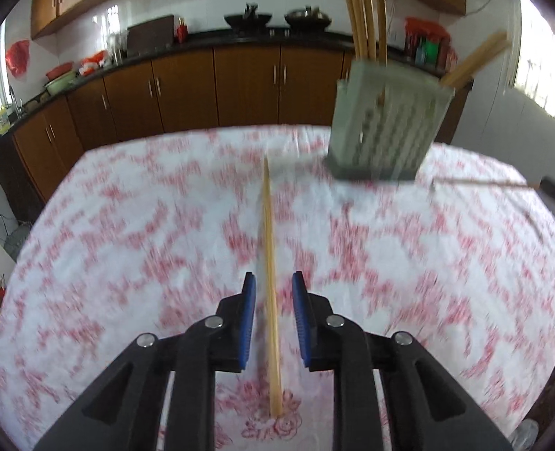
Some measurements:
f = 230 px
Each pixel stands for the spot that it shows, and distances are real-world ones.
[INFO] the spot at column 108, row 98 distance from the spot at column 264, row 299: 156.7 cm
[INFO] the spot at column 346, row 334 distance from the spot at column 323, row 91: 138.1 cm
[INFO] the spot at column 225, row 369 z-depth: 6.5 cm
